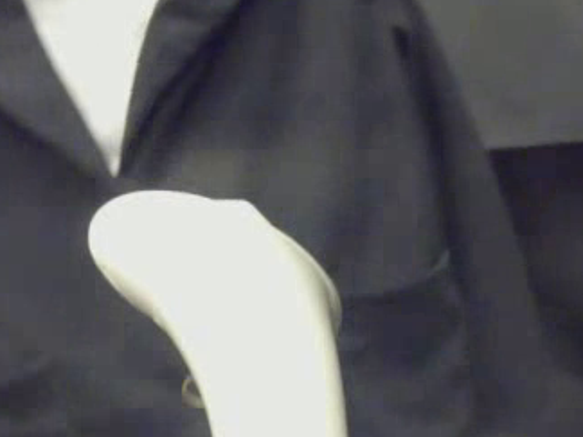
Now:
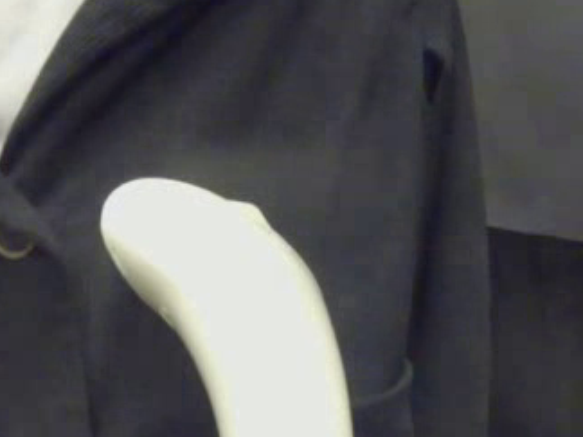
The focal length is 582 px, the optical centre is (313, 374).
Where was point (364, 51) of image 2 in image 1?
[343, 42]
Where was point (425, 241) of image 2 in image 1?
[432, 163]
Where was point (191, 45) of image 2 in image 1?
[225, 67]
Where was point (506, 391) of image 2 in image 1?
[570, 287]
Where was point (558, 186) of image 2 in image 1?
[551, 102]
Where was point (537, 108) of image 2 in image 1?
[514, 42]
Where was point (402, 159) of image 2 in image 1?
[395, 109]
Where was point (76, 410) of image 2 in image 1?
hidden
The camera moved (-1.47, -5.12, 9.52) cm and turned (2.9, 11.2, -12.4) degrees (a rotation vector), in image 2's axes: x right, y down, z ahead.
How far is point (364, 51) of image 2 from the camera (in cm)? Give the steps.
Same point in image 1: (343, 42)
Lens distortion: too large to triangulate
Depth ≈ 20.8 cm
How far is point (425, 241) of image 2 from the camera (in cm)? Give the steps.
Same point in image 1: (432, 163)
Lens distortion: too large to triangulate
Depth ≈ 25.7 cm
